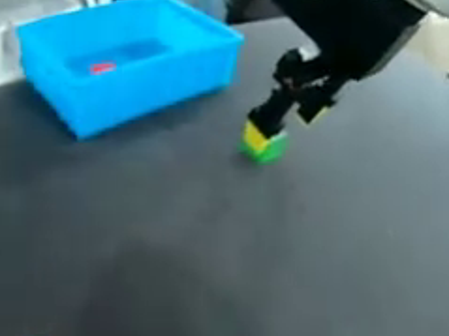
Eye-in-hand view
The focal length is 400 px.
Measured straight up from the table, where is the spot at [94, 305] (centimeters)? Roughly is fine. 0
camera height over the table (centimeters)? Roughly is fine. 26
